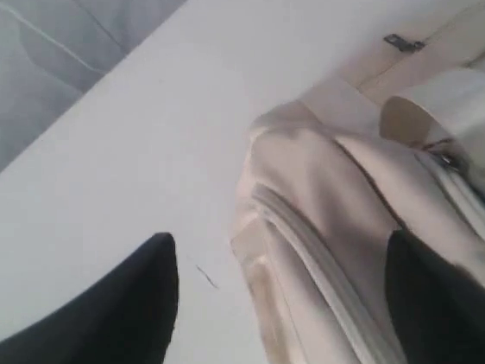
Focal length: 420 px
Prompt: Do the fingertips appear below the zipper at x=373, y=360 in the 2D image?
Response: No.

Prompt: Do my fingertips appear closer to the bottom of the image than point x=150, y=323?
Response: No.

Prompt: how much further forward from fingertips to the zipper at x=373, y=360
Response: Looks like 2.6 cm.

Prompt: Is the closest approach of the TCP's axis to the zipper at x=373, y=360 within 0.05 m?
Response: no

